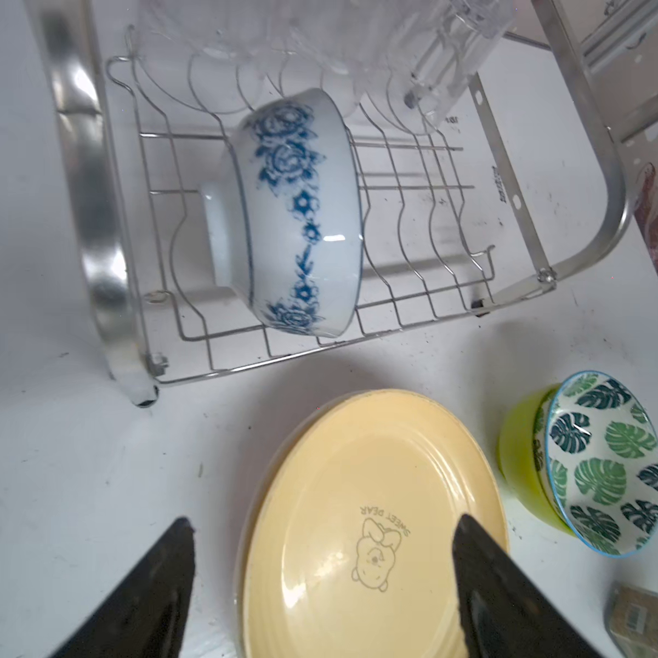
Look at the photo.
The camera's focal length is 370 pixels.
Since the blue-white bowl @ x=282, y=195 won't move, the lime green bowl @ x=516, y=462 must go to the left in the image to meet it.
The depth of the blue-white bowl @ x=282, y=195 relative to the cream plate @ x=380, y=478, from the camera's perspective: closer.
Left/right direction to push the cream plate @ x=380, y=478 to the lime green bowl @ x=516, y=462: right.
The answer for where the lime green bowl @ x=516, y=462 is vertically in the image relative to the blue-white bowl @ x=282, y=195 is down.
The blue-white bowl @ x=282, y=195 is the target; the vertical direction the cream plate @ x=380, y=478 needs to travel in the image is up.
